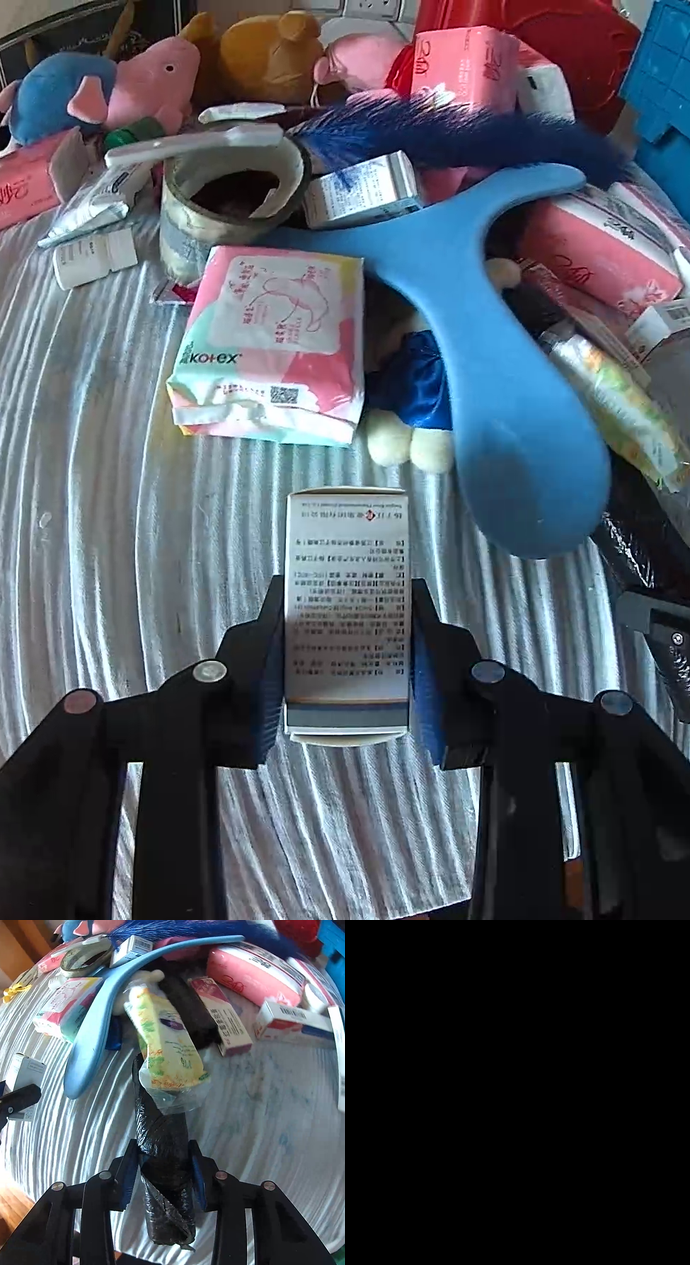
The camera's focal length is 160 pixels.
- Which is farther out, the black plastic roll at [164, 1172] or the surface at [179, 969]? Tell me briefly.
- The surface at [179, 969] lies farther out.
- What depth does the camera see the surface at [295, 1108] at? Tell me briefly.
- I'd say 12.7cm.
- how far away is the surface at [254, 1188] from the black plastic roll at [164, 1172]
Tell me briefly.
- 5.5cm or so.
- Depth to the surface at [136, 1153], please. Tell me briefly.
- The camera is 10.3cm from the surface at [136, 1153].
